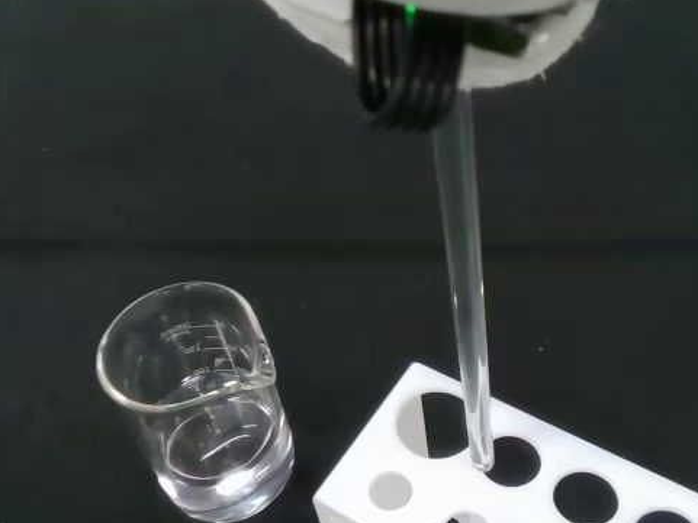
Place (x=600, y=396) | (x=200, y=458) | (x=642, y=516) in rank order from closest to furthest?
(x=642, y=516) < (x=200, y=458) < (x=600, y=396)

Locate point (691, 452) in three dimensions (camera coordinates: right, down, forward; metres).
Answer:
(0.157, 0.088, 0.412)

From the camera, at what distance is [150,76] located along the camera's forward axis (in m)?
0.671

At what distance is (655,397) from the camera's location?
1.423 ft

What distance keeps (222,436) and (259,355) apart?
4.0cm

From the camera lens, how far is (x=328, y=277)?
0.511 metres

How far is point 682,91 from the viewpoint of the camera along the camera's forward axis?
1.918ft

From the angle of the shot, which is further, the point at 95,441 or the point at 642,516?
the point at 95,441

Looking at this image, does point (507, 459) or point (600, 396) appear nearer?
point (507, 459)

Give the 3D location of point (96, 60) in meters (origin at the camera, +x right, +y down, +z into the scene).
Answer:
(-0.197, -0.158, 0.694)

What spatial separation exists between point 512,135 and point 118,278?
0.870 feet

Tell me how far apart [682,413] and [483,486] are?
0.514 feet

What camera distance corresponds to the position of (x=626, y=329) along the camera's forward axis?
46.3cm

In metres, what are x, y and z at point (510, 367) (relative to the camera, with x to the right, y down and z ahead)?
(0.083, 0.054, 0.455)

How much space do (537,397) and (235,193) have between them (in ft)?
0.782

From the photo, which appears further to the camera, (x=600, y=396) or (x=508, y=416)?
(x=600, y=396)

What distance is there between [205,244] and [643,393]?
0.265 m

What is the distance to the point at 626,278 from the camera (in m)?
0.485

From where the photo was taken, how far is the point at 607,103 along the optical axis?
58.6 centimetres

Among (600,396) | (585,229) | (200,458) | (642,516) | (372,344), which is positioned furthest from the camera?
(585,229)

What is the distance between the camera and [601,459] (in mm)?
316

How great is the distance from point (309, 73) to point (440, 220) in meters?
0.185

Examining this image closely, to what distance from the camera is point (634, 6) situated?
2.153ft
